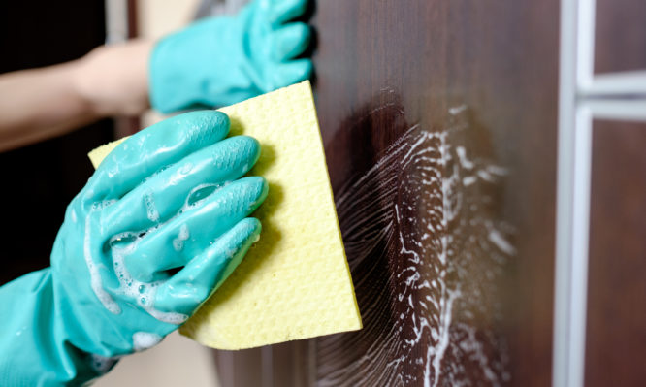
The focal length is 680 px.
With the gripper opened to 10 cm, will the yellow sponge located at (287,241) fit between the fingers? Answer yes or no.
Answer:
No
Report the depth value at the yellow sponge located at (287,241). Measure in cm.
Answer:
43.0 cm
